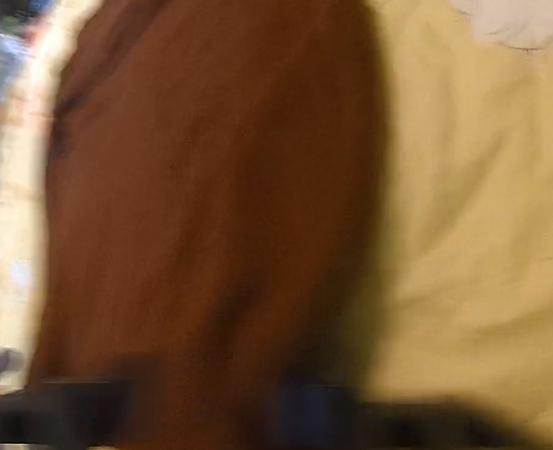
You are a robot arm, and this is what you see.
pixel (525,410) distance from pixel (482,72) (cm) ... 10
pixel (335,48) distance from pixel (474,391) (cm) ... 13
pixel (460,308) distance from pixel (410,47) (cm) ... 10
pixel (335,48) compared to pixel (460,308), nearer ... pixel (460,308)
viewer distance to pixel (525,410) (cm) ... 10
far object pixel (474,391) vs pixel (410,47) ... pixel (410,47)
